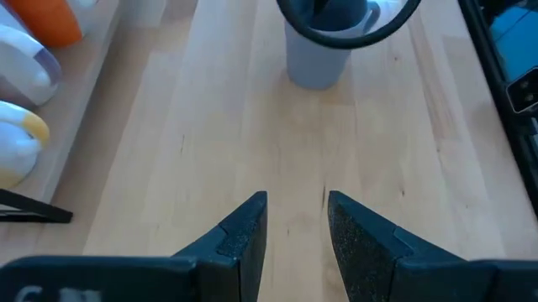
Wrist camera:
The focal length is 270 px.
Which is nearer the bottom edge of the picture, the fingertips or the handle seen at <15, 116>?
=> the fingertips
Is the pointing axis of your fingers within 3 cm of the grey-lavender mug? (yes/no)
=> no
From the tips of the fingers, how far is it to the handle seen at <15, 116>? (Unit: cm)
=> approx. 21.8 cm
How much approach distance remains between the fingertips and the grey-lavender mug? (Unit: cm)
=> approx. 23.7 cm
